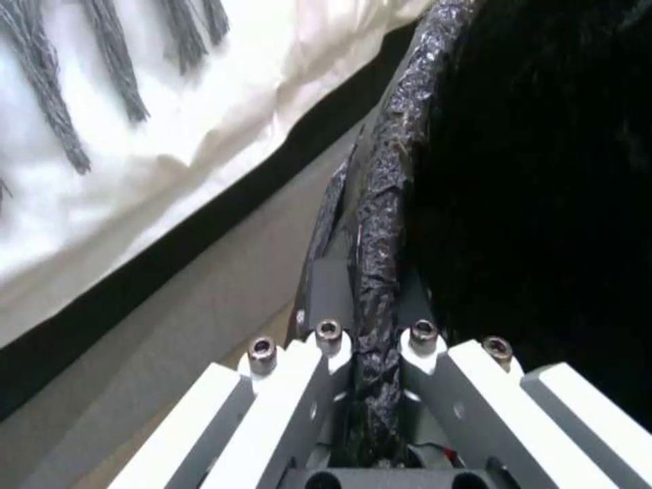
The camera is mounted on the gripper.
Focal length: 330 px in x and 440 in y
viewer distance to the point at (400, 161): 4.1 inches
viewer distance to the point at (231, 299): 20.7 inches
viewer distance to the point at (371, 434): 3.4 inches
